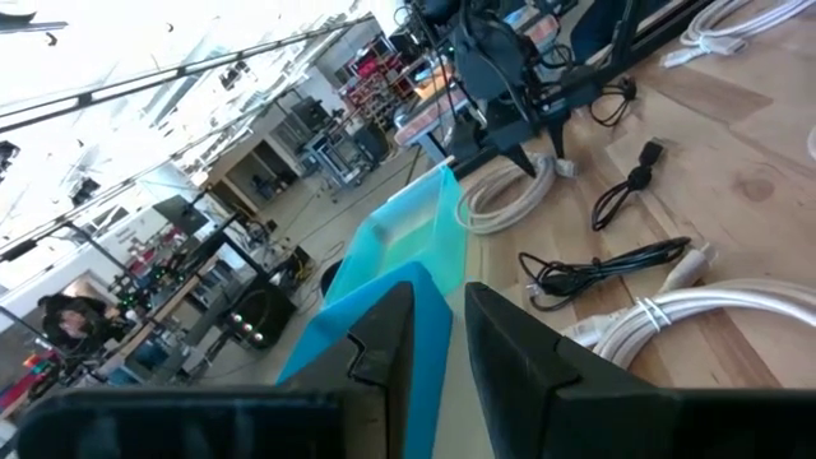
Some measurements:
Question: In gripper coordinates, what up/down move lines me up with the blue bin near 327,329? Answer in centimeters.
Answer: down by 23.8

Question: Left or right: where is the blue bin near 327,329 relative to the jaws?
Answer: left

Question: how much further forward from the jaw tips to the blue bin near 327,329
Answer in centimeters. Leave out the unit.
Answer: 35.4

